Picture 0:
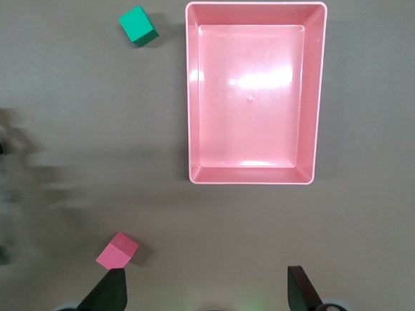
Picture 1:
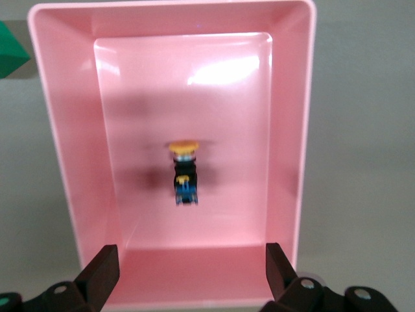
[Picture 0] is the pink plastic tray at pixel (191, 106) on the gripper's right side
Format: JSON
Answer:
{"value": false}
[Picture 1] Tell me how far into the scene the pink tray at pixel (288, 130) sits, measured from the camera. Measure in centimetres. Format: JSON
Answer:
{"value_cm": 27.4}
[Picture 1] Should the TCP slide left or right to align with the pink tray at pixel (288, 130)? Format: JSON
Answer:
{"value": "right"}
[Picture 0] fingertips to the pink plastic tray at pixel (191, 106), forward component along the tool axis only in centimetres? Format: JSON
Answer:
{"value_cm": 38.0}
